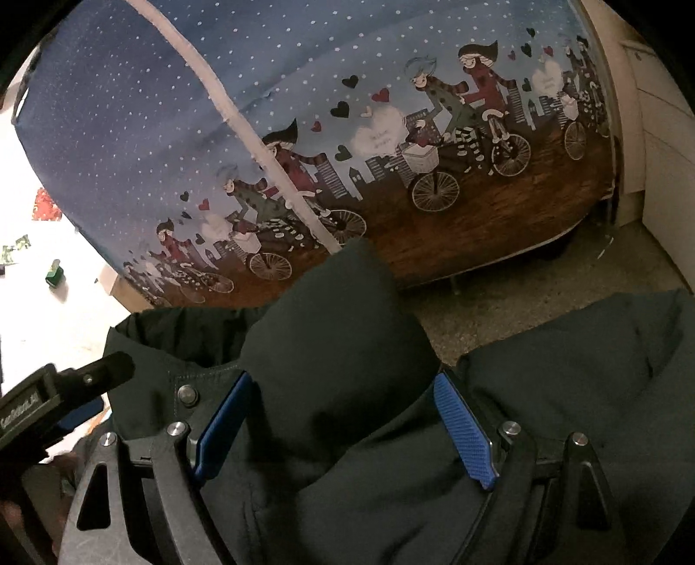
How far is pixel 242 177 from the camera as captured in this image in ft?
1.38

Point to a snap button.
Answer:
(188, 394)

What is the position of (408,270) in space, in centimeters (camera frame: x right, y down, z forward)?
(14.0, -6.5, 56.4)

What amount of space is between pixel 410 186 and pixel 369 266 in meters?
0.37

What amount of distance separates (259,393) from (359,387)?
0.04m

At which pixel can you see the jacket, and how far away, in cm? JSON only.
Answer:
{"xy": [339, 348], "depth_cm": 10.4}

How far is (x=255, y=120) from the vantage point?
13.60 inches

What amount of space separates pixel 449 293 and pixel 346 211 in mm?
389

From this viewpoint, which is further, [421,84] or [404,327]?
[421,84]

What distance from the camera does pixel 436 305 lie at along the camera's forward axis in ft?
2.28

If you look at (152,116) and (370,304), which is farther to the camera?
(152,116)

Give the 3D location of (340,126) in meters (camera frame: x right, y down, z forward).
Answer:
(-0.006, -0.274, 0.354)

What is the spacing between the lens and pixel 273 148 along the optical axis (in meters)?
0.38

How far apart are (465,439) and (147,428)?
0.18 metres

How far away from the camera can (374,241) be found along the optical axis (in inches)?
20.19

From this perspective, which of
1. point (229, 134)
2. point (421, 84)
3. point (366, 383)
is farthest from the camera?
point (229, 134)

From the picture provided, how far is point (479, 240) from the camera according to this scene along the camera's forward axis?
0.49 meters

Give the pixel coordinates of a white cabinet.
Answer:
[665, 152]

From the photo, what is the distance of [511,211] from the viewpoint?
17.29 inches

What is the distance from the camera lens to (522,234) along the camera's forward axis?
475mm
